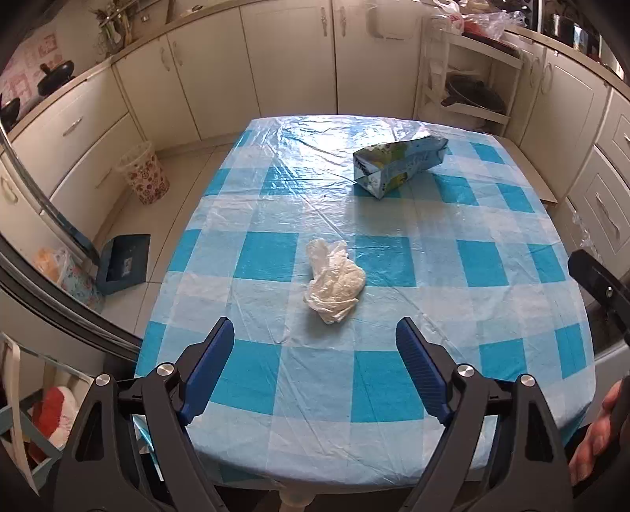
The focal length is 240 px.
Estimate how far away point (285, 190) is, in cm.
27.8
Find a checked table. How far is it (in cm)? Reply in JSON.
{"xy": [512, 220], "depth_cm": 23.2}
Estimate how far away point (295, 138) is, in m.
0.34
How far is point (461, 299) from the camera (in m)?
0.19
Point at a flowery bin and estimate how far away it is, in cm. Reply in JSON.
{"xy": [144, 173], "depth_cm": 84.5}
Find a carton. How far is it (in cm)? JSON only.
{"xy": [399, 163], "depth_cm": 24.6}
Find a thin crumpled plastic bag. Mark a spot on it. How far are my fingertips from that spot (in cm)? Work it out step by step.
Where the fingertips would meet: at (313, 319), depth ~ 13.1 cm
Thin crumpled plastic bag: at (334, 281), depth ~ 19.3 cm
Forward = object depth - fingertip depth = 19.3 - 13.1 = 6.2 cm
Right of the fingertips ~ 1.7 cm
Down from the fingertips ~ -1.4 cm
Total distance = sqrt(forward**2 + right**2 + down**2) = sqrt(6.2**2 + 1.7**2 + (-1.4)**2) = 6.6 cm
